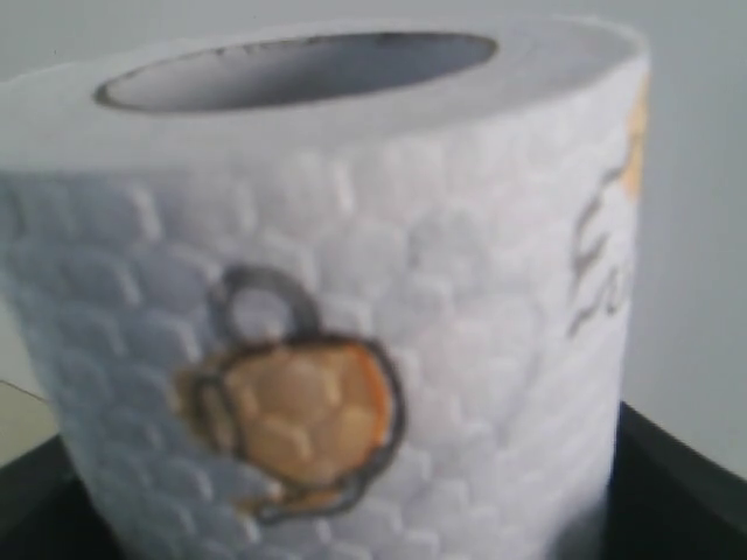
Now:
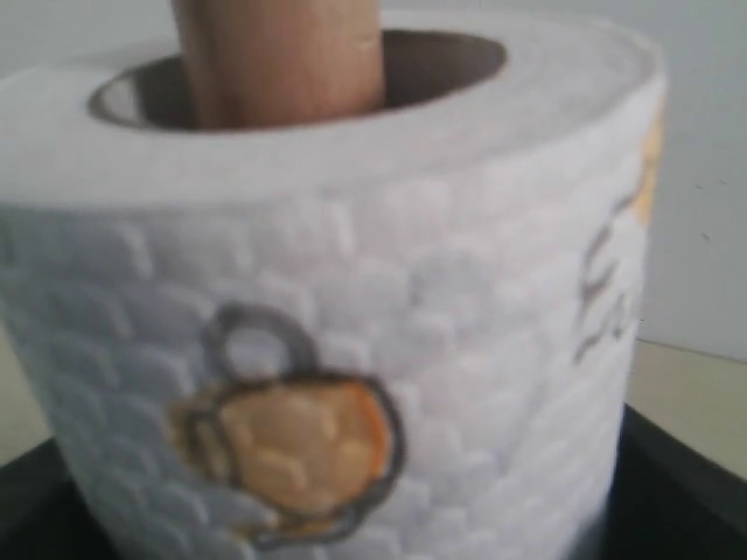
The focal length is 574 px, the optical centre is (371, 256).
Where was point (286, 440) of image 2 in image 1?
moved
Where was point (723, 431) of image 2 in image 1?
out of view
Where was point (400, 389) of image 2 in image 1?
moved
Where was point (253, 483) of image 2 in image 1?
moved
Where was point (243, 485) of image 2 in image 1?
moved
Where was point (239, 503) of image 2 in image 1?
moved
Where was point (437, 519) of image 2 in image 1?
moved
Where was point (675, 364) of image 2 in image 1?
out of view
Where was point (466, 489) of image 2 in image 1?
moved
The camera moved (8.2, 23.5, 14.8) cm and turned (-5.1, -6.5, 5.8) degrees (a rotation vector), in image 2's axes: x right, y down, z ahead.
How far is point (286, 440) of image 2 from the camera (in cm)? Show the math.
In image 1: it moved, so can't triangulate
Estimated depth ~ 5.3 cm
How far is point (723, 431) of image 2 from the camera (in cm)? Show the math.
In image 1: out of view, so can't triangulate
Estimated depth ~ 35.1 cm
